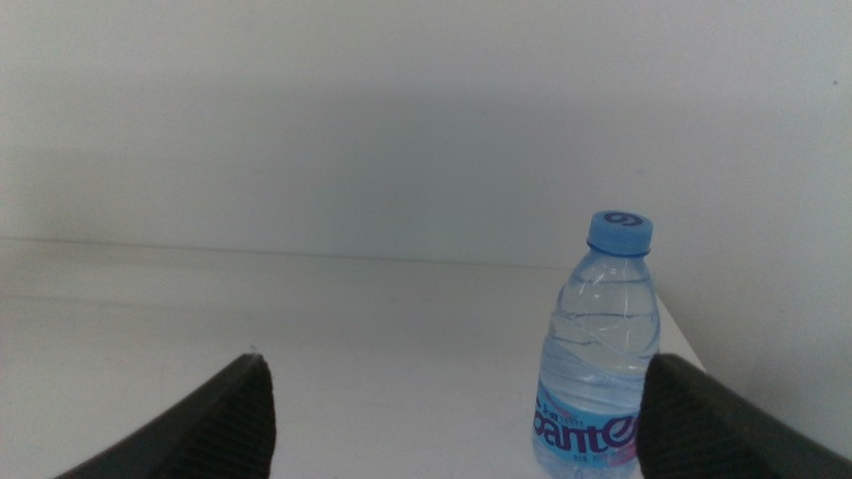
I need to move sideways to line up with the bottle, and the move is 3.4 inches to the right.
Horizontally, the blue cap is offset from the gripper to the right.
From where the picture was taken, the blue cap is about 12.1 inches away.
